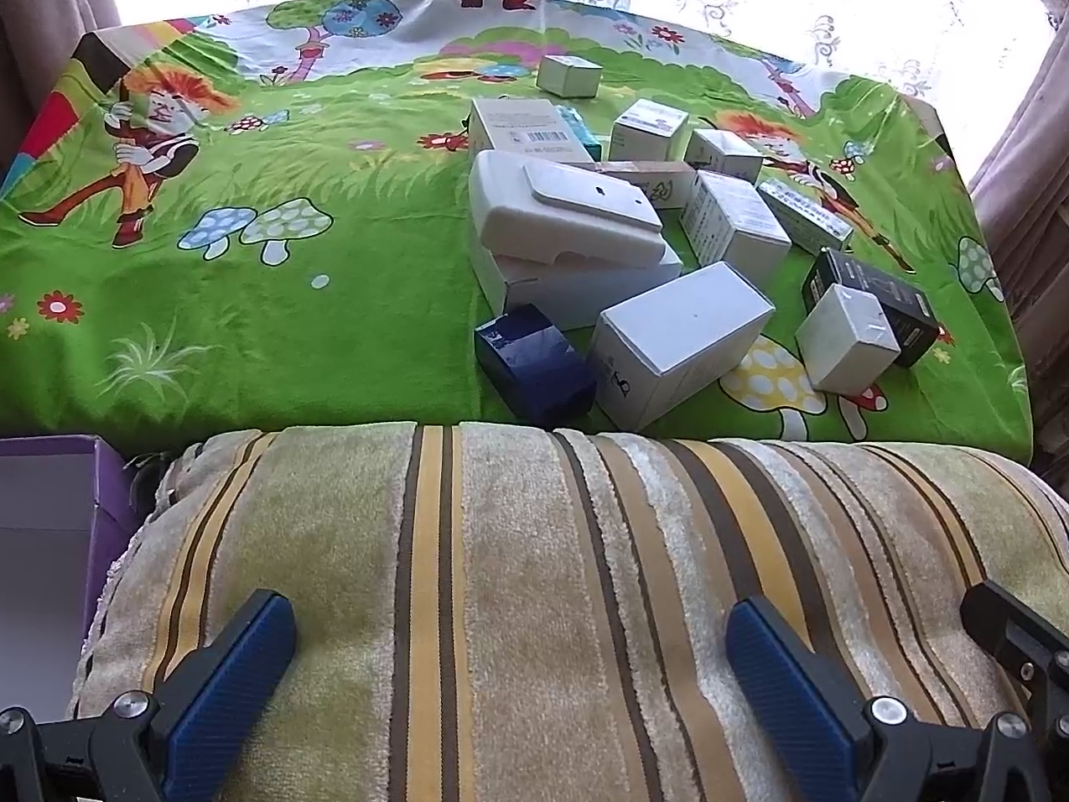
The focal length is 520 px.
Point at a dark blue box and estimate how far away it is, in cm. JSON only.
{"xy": [545, 382], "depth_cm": 19.5}
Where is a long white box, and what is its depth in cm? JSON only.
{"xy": [656, 348], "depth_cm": 18.2}
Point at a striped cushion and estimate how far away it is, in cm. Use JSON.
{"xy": [508, 746], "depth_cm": 8.6}
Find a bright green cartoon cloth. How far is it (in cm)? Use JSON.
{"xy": [228, 227], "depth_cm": 26.7}
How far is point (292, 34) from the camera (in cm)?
44.1
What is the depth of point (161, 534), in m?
0.13
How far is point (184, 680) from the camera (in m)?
0.07
